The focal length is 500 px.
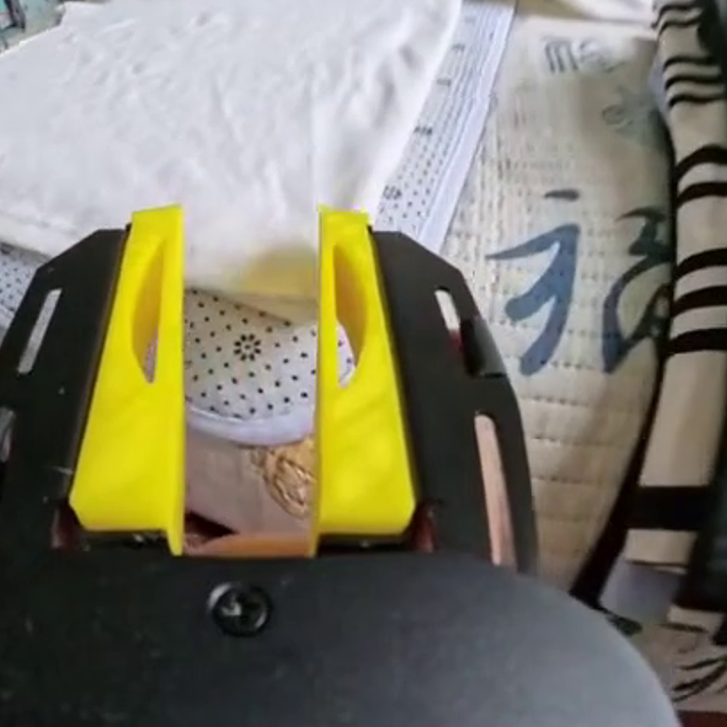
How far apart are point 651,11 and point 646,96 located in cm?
23.6

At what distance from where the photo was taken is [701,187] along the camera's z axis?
0.751 ft

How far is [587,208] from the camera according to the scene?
0.893ft

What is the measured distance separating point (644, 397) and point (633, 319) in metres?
0.040

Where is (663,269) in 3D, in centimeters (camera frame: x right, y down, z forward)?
(15.7, -3.9, 24.0)

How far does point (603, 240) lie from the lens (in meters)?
0.257

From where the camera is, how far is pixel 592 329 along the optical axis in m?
0.232

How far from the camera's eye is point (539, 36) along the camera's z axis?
408 mm

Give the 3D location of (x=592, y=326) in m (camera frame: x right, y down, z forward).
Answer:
(0.110, -0.013, 0.234)

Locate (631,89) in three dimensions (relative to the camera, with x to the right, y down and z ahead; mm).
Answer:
(227, -198, 340)

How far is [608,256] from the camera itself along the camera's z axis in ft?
0.823

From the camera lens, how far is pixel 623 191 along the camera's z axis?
277 millimetres

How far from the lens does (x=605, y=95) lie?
1.114 feet

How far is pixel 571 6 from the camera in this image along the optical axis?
45.5 cm
